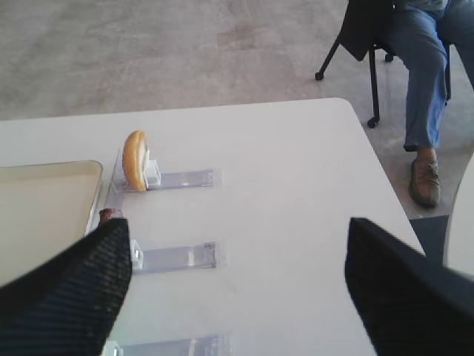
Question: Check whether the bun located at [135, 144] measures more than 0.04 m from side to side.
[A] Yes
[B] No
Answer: [B]

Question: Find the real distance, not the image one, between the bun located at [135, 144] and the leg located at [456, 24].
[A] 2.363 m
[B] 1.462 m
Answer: [B]

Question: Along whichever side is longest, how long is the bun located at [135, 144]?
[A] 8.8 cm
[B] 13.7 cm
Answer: [A]

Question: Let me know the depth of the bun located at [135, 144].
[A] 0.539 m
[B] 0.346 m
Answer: [A]

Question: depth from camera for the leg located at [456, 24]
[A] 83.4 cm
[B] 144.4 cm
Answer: [B]

